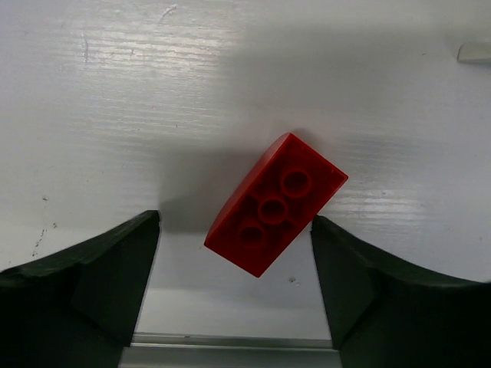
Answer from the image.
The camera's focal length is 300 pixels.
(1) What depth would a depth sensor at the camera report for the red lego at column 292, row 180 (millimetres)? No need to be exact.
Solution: 129 mm
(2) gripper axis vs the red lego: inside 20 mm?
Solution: No
